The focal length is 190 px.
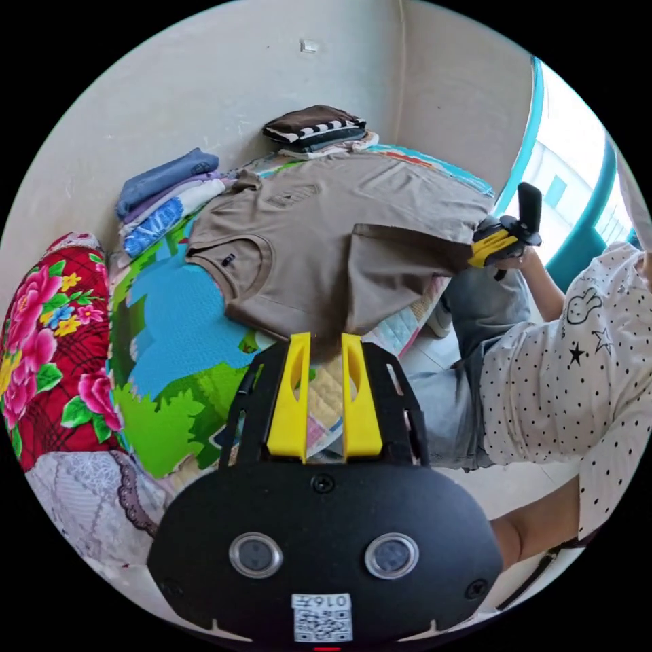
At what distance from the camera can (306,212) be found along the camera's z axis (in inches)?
14.57

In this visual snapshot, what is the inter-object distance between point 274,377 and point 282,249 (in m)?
0.285

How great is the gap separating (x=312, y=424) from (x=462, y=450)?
334 millimetres

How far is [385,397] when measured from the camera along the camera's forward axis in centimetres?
7.8

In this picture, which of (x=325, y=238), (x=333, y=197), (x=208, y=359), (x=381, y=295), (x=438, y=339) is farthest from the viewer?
(x=438, y=339)

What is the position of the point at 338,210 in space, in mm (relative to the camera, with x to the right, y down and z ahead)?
(23, -265, 367)

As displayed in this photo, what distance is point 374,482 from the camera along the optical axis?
0.044 meters

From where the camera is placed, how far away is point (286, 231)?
0.339m

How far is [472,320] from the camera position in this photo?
1.552ft

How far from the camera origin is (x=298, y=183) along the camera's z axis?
1.502 ft

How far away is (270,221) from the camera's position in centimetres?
36.1

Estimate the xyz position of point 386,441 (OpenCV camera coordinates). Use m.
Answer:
(0.021, 0.040, 0.061)

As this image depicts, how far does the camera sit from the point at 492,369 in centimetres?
30.3

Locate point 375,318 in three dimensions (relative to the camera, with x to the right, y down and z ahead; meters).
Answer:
(0.064, -0.019, 0.254)

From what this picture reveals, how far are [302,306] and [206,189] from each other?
1.839 feet

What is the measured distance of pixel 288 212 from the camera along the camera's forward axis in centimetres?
37.3

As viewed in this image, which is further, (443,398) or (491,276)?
(491,276)

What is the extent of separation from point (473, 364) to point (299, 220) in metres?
0.506

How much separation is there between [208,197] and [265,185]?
0.190 meters

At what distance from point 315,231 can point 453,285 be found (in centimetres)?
48.2

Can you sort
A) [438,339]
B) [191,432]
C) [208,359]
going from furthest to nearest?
[438,339] → [208,359] → [191,432]

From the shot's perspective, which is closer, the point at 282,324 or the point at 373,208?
the point at 282,324

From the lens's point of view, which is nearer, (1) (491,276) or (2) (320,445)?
(2) (320,445)
